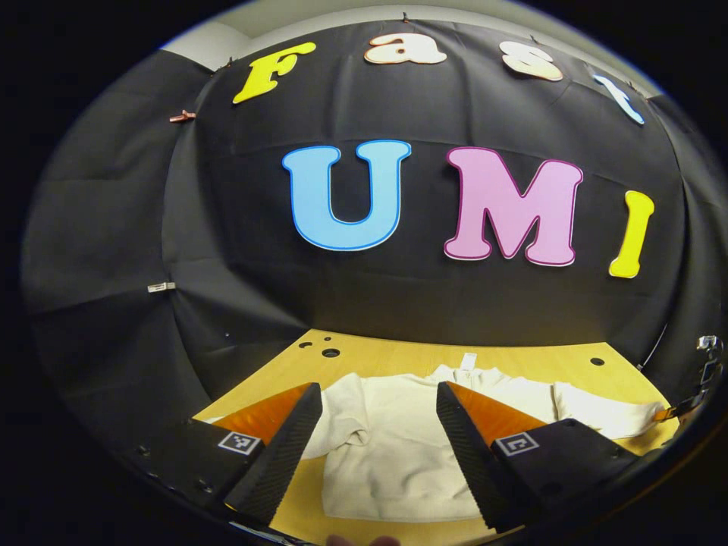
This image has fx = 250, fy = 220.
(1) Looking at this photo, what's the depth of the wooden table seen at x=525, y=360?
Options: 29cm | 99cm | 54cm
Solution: 54cm
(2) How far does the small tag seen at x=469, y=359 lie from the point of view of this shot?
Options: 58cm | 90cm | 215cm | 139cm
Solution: 58cm
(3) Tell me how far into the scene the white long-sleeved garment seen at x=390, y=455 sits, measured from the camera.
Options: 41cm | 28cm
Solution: 28cm
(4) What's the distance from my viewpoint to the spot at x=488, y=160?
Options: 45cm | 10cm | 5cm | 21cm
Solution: 45cm
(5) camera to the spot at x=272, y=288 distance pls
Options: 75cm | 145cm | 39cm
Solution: 75cm
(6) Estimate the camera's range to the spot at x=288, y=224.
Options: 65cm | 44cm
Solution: 65cm
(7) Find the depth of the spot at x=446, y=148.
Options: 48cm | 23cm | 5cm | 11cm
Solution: 48cm
